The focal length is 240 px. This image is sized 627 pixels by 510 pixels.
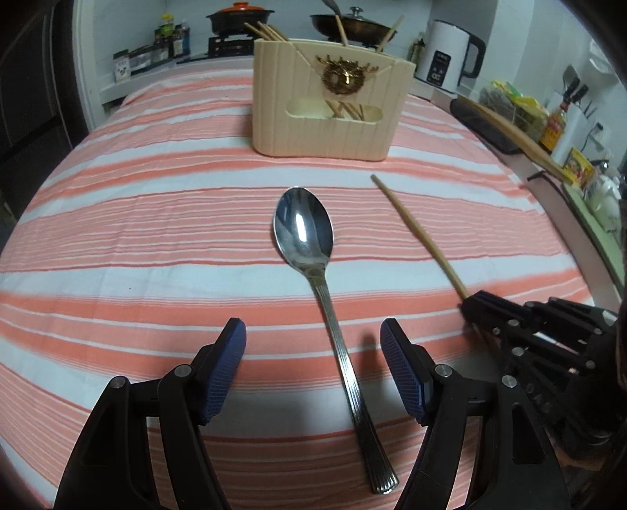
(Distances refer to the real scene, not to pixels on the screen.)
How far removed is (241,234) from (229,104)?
1.002ft

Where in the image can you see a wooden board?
[509, 131]

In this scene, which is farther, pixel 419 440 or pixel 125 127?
pixel 125 127

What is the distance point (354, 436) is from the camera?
0.326 feet

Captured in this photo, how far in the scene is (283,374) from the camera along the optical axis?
11.7cm

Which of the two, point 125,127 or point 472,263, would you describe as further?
point 125,127

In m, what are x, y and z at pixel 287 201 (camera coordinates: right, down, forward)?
(-0.017, -0.041, 0.164)

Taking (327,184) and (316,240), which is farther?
(327,184)

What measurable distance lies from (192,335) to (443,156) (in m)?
0.375

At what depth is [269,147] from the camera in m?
0.229

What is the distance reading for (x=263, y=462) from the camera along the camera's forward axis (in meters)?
0.086

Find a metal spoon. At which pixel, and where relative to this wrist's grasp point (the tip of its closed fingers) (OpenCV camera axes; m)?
(306,235), offset (-0.003, -0.050, 0.025)

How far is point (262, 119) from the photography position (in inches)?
8.13

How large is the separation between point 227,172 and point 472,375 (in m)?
0.263

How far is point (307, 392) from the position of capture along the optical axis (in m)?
0.112

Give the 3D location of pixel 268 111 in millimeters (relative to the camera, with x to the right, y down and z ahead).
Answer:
(-41, -140, 197)

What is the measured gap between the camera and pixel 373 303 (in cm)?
14.7

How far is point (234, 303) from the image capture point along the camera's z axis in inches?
5.43

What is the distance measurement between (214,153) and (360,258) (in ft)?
0.633
